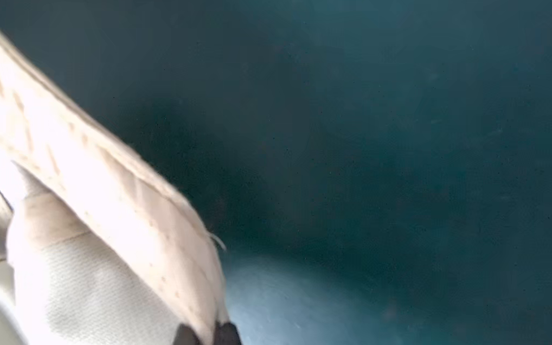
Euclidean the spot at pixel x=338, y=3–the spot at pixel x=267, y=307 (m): 0.119
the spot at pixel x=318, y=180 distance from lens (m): 0.155
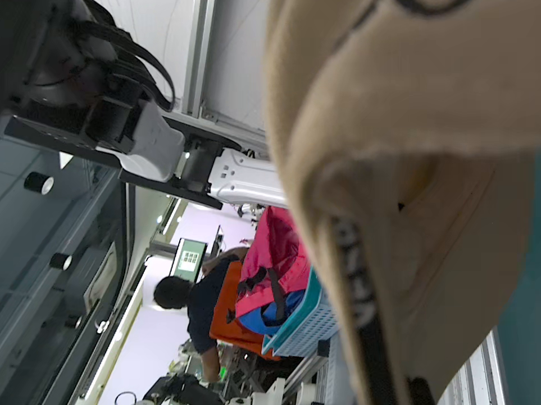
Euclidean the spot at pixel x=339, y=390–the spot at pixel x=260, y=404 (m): 0.423
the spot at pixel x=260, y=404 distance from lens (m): 1.049
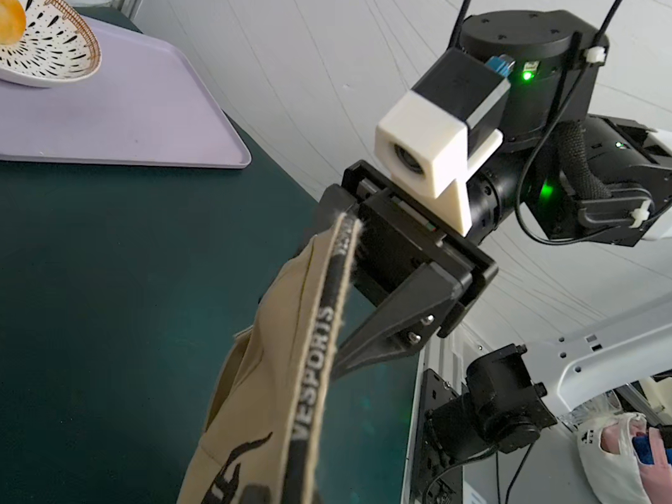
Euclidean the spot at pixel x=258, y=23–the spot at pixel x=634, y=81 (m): 0.540
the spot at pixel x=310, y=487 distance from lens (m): 0.074
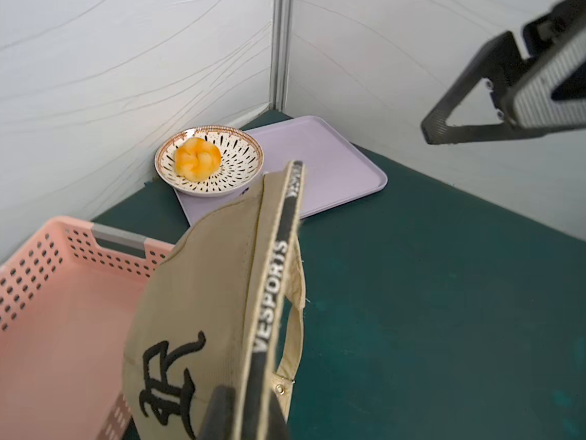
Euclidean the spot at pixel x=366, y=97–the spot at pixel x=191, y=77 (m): 0.367
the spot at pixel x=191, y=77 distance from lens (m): 0.635
